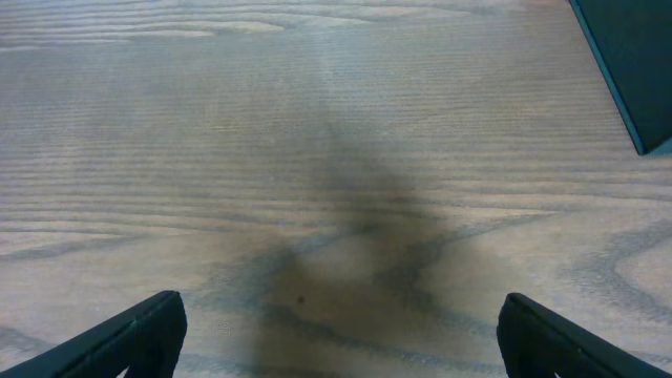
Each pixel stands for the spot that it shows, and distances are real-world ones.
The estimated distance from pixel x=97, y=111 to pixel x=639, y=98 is 386 mm.
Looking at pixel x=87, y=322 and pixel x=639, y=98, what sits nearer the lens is pixel x=87, y=322.
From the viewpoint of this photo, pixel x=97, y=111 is 260 mm away.
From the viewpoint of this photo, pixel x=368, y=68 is 263 mm away.
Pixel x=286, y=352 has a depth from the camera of 179 mm.
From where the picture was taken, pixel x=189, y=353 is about 181 mm away.
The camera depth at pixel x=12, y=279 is 205 mm.
